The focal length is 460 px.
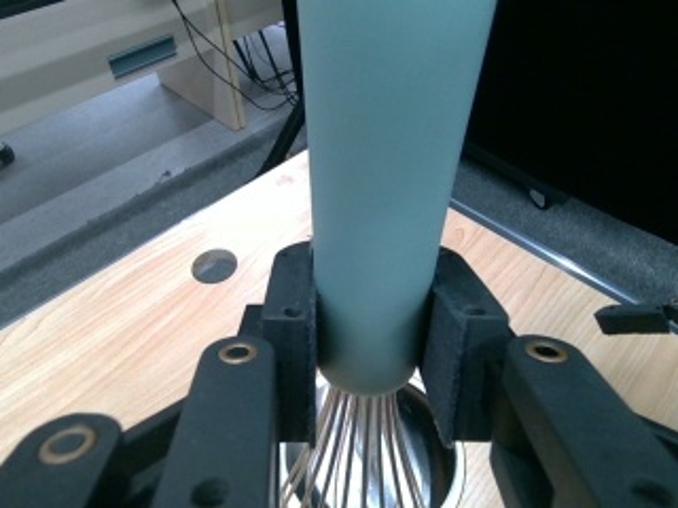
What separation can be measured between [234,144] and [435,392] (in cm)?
162.1

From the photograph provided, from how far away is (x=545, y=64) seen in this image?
3.727 ft

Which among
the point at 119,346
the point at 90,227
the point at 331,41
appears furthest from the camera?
the point at 90,227

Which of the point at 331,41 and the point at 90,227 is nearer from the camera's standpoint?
the point at 331,41

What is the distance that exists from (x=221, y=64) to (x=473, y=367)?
1.582 m

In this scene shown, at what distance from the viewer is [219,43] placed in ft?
4.640

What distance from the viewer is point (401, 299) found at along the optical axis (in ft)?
0.278

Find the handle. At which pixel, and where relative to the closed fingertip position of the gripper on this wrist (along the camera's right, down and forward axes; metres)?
[386,191], offset (0.003, -0.017, -0.043)

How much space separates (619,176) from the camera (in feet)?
3.852

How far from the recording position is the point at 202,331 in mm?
433

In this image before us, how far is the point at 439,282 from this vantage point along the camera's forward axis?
0.091m

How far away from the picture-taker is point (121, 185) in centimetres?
147.5

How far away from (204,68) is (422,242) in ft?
5.577

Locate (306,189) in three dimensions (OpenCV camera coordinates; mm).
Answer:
(-41, -80, 568)

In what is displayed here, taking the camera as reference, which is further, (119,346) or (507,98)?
(507,98)

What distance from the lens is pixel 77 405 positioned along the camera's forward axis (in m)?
0.383

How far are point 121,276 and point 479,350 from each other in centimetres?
47.4

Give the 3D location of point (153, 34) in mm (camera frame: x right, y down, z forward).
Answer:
(-528, -625, 1278)
